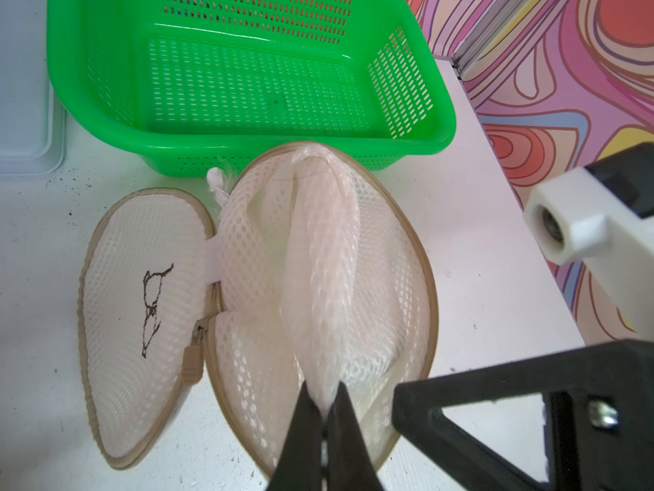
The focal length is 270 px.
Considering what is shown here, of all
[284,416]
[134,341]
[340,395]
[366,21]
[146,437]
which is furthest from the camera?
[366,21]

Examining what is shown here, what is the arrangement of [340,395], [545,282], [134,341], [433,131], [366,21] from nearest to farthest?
[340,395]
[134,341]
[433,131]
[366,21]
[545,282]

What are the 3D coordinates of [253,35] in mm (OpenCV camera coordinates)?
(-101, -267, 368)

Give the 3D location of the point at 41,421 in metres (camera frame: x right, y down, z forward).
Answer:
(-0.200, 0.115, 0.191)

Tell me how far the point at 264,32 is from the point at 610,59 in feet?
1.682

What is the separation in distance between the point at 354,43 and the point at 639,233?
1.426 ft

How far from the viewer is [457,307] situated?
36.1cm

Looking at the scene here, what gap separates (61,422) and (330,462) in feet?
0.791

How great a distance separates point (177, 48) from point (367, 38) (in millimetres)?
261

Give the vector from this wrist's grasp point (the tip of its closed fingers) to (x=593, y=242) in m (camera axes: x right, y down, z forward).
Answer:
(0.099, -0.050, 0.006)

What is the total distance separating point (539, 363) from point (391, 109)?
38.4 cm

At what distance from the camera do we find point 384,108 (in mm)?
411

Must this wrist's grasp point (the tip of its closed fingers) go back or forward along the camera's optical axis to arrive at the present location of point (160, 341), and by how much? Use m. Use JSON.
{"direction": "forward", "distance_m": 0.066}

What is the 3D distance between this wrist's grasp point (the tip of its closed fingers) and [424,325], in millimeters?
80

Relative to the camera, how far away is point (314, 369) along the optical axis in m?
0.085

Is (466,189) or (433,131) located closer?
(433,131)

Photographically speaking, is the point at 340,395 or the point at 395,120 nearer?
the point at 340,395

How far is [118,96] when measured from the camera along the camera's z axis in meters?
0.246

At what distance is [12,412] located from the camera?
0.614 feet

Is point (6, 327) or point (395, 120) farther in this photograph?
point (395, 120)

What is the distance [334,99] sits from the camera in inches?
15.67

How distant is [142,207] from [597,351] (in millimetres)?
253

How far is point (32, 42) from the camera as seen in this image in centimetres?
23.7

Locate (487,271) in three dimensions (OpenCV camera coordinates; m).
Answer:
(0.234, 0.036, 0.403)

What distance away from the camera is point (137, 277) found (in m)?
0.189

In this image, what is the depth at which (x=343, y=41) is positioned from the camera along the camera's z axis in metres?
0.413

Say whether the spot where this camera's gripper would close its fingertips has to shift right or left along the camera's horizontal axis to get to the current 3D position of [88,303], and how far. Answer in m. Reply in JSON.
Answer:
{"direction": "left", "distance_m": 0.177}
